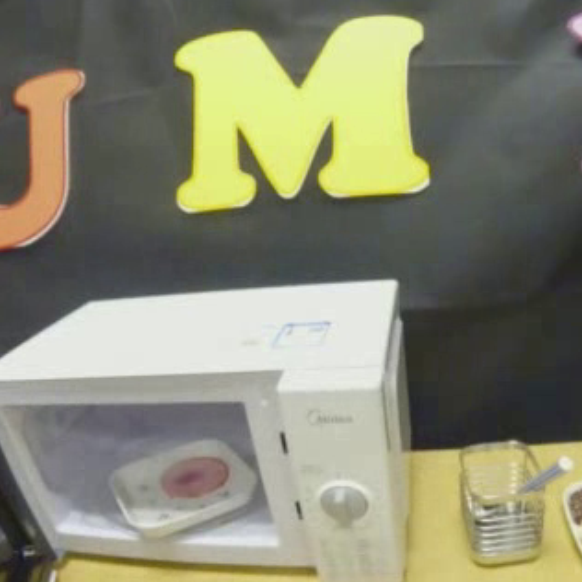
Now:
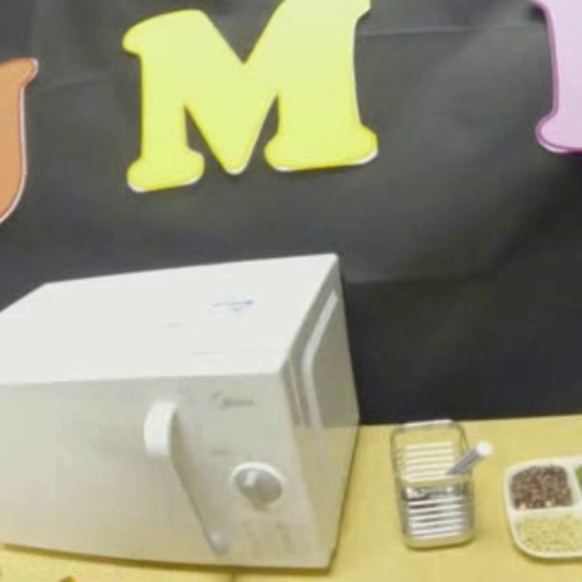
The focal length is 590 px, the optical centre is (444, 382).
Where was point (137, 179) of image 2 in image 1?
[187, 199]
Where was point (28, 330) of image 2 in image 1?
[90, 343]
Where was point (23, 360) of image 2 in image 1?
[93, 371]
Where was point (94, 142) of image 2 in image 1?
[143, 160]
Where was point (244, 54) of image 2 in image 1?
[298, 78]
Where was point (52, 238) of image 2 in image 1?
[93, 256]
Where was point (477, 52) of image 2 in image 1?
[526, 86]
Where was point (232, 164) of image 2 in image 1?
[285, 188]
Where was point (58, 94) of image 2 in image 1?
[104, 109]
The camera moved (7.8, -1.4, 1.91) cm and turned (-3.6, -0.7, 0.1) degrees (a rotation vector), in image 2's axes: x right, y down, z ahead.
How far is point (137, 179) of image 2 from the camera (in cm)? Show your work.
In image 1: (187, 199)
Lens distortion: too large to triangulate
Depth ≈ 70.4 cm
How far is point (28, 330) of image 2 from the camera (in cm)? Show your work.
In image 1: (90, 343)
Lens distortion: too large to triangulate
Depth ≈ 52.6 cm
